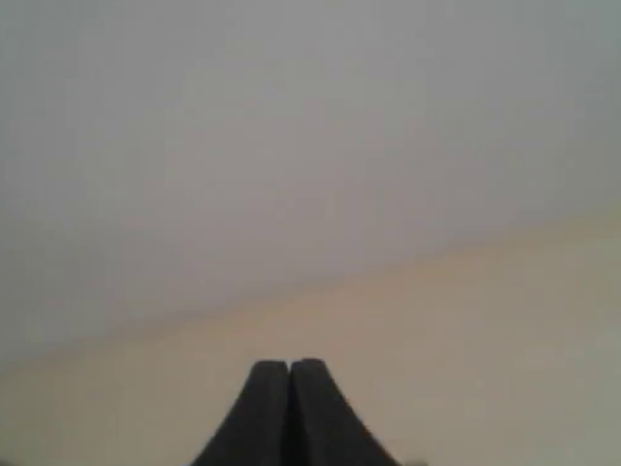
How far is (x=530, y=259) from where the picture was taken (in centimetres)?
58.2

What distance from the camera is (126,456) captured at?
52.3 centimetres

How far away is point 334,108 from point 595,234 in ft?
0.900

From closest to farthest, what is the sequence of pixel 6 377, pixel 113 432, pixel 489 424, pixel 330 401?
pixel 330 401, pixel 489 424, pixel 113 432, pixel 6 377

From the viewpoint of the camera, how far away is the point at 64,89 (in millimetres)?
481

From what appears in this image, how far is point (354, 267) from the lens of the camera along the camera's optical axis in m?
0.626

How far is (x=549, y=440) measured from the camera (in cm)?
43.6

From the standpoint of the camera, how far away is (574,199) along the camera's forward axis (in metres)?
0.603

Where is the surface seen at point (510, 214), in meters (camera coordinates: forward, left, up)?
(0.605, -0.192, 0.018)

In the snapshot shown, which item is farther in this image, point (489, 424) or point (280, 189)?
point (280, 189)

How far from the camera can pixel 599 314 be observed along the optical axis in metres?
0.512

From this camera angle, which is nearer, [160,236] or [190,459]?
[190,459]

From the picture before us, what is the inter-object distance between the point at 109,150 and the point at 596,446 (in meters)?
0.430

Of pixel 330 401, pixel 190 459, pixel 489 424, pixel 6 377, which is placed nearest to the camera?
pixel 330 401

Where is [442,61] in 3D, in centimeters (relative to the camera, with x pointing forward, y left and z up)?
(50.2, -10.6, 13.7)

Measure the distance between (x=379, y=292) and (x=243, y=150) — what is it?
0.630 ft

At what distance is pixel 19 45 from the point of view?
457mm

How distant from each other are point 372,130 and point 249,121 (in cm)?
10.7

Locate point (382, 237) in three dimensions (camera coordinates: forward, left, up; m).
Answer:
(0.606, -0.071, -0.005)

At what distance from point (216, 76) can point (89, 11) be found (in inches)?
4.06

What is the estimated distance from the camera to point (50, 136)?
505 millimetres

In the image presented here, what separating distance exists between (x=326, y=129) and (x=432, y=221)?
14.9 centimetres

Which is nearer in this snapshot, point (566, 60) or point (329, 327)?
point (566, 60)
